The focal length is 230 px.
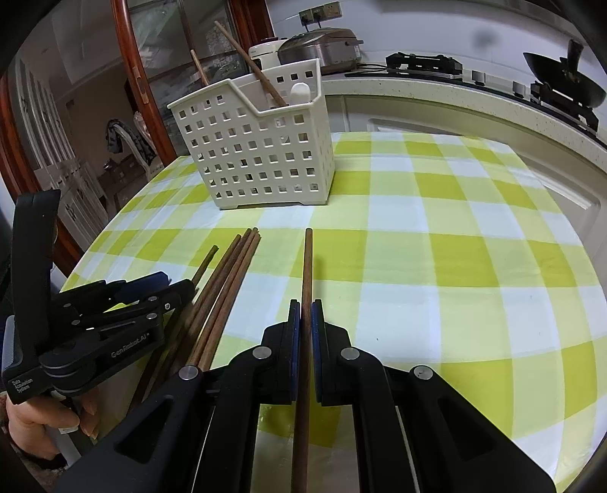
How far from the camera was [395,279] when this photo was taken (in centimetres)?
16.5

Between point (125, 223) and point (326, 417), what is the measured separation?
45.6 centimetres

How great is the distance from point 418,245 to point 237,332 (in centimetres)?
15.9

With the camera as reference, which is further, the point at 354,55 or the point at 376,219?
the point at 354,55

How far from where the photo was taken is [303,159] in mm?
208

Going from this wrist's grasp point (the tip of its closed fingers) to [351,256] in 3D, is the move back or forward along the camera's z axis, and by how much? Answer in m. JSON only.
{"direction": "forward", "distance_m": 0.059}

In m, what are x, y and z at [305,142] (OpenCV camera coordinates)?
(0.000, -0.097, 0.193)

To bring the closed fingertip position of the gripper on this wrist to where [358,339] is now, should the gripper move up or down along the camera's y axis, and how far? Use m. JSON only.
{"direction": "down", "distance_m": 0.020}

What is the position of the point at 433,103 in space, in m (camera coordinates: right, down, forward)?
(0.260, -0.300, 0.354)

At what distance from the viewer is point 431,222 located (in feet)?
0.647

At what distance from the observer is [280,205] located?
0.261 m

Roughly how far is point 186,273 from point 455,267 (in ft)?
0.804

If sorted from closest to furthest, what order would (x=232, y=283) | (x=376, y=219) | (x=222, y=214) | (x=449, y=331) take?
1. (x=449, y=331)
2. (x=232, y=283)
3. (x=376, y=219)
4. (x=222, y=214)

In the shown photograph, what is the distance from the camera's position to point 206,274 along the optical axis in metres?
0.207

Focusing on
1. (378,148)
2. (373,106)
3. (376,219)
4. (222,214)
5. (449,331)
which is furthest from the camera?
(373,106)

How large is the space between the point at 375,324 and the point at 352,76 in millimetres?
612

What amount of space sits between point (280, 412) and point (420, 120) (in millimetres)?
552

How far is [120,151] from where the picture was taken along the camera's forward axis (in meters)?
1.603

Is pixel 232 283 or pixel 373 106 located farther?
pixel 373 106

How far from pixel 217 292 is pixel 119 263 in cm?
20.7

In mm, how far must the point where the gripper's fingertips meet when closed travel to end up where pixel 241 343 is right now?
58

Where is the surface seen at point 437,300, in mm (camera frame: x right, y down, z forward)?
(93, 35, 143)

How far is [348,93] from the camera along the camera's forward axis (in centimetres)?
45.8

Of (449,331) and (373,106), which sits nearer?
(449,331)

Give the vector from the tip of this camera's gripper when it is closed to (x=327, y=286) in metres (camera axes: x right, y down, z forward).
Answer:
(0.016, -0.010, 0.043)

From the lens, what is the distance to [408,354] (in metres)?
0.124

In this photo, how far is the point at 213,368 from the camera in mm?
141
